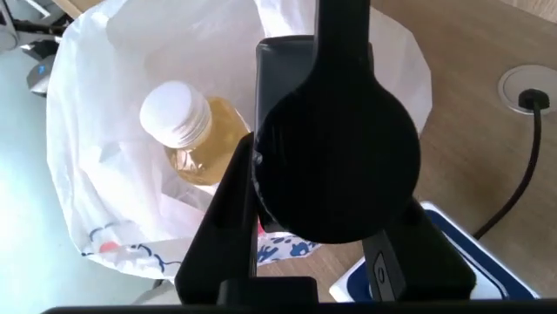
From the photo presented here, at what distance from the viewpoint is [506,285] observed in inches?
6.97

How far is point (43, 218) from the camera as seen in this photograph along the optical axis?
132.7 centimetres

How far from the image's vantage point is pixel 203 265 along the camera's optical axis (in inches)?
2.88

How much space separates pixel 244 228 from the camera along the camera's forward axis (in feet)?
0.274

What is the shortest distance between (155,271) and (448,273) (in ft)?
0.561

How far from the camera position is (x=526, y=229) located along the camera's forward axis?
23.6cm

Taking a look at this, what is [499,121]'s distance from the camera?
10.94 inches

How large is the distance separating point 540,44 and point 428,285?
36.4 cm

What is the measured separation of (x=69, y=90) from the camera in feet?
0.795

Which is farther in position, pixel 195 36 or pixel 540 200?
pixel 195 36

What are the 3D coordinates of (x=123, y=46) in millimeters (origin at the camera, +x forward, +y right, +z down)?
(277, -154, -108)

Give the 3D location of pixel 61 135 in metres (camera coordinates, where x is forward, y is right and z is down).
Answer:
(0.226, -0.176, -0.016)

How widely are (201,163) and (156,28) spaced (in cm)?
18.2

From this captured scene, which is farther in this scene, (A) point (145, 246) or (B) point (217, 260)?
(A) point (145, 246)

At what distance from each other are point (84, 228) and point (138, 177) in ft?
0.270

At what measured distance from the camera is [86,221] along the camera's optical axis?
0.200 metres

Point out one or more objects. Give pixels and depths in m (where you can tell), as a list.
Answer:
- bottle (192,131): 0.167 m
- held box (287,87)
- bag (96,174): 0.235 m

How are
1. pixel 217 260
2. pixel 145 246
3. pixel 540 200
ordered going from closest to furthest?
pixel 217 260
pixel 145 246
pixel 540 200
